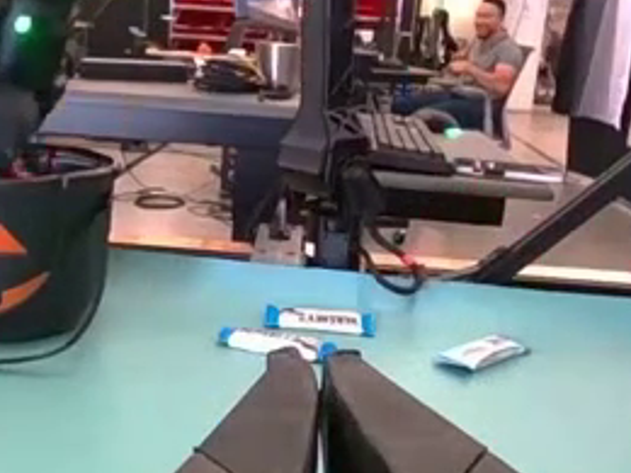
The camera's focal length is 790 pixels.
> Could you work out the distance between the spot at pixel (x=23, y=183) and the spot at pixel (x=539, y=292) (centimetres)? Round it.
52 cm.
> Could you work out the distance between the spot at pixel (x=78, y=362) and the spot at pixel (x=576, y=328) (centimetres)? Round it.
43 cm.
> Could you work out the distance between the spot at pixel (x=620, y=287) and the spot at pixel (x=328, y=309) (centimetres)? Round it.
35 cm.
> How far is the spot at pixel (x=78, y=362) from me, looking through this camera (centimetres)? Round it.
56 cm.
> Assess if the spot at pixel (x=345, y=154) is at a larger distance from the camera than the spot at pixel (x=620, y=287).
Nope.
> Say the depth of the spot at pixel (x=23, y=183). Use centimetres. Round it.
53 cm.
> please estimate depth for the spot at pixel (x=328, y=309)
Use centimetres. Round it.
71 cm.
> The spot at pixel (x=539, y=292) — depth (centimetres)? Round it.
81 cm.
